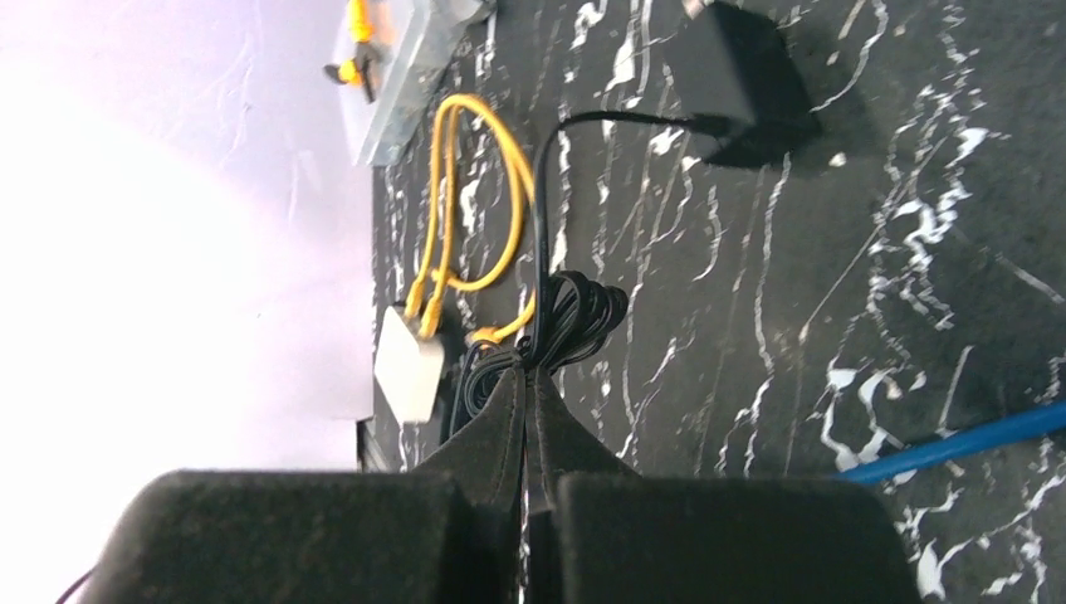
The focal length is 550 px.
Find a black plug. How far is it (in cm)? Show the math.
Position in the image: (738, 84)
Edge pixels: (681, 100), (789, 60)
Size in the image = √((789 - 681)² + (100 - 60)²) = 115 px
Real size ≈ 3.8 cm
Depth = focal length · real size / size in the image = 550 · 3.8 / 115 = 18.2 cm
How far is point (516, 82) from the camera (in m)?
0.348
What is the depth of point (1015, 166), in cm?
14.3
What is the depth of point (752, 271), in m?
0.214
